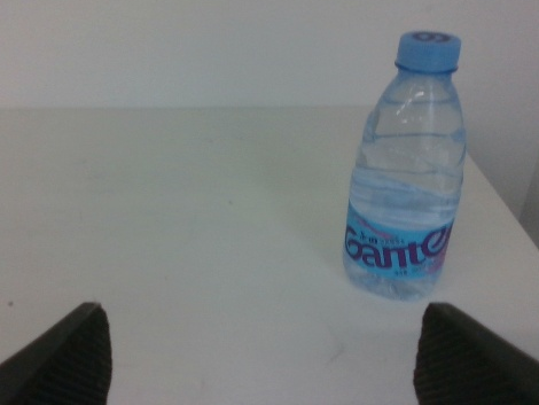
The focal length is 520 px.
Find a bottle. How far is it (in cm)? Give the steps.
Location: (407, 171)
Opposite edges: (383, 295), (436, 32)
Size in pixels = √((436 - 383)² + (295 - 32)²) = 268 px
Actual size ≈ 16.5 cm
Depth = focal length · actual size / size in pixels = 520 · 16.5 / 268 = 32.0 cm
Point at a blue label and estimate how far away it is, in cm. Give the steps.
Location: (397, 254)
Opposite edges: (346, 237), (444, 253)
Size in pixels = √((444 - 346)² + (253 - 237)²) = 99 px
Actual size ≈ 6.0 cm
Depth = focal length · actual size / size in pixels = 520 · 6.0 / 99 = 31.5 cm
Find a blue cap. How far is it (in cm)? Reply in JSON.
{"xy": [428, 54], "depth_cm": 26.3}
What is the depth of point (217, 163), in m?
0.511
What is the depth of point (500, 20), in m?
0.585
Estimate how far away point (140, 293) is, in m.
0.352
